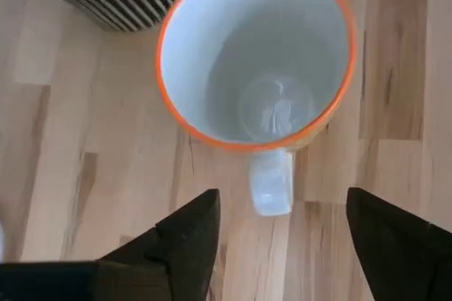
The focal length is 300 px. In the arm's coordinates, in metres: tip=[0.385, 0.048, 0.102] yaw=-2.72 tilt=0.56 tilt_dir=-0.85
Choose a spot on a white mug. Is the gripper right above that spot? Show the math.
White mug: pixel (256, 21)
Going straight down, the gripper lands at: (290, 200)
Error right in the picture ≈ -0.019 m
Error up in the picture ≈ 0.095 m
Picture right, in the arm's axes = (cos(yaw), sin(yaw)) = (cos(-2.72), sin(-2.72)) = (-0.912, -0.409)
Picture up, in the arm's axes = (-sin(yaw), cos(yaw)) = (0.409, -0.912)
Move = error right · picture right + error up · picture up = -0.019 · (-0.912, -0.409) + 0.095 · (0.409, -0.912) = (0.056, -0.079) m
Target = tip + move = (0.385, 0.048) + (0.056, -0.079) = (0.441, -0.031) m
Distance to move = √(0.056² + (-0.079)²) = 0.097 m
Lined up (within 0.02 m)? 0.097 ≥ 0.02, so no
